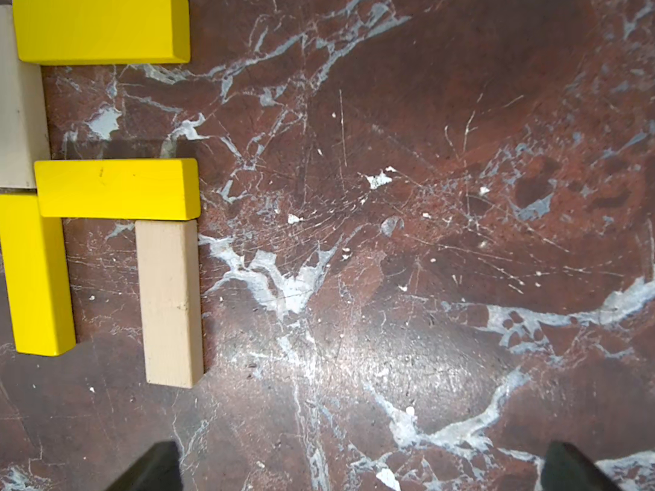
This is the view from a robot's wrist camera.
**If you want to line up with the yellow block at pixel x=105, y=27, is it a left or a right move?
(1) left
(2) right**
1

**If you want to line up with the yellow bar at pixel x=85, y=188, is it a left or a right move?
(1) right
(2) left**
2

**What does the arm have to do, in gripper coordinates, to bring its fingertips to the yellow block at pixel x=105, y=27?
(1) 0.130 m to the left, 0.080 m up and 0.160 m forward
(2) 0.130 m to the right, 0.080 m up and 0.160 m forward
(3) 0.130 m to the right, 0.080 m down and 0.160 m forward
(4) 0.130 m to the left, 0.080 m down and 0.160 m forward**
1

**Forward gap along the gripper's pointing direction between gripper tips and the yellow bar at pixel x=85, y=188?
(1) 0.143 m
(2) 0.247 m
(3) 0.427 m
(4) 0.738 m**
1

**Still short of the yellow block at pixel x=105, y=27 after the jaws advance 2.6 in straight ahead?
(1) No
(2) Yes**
2

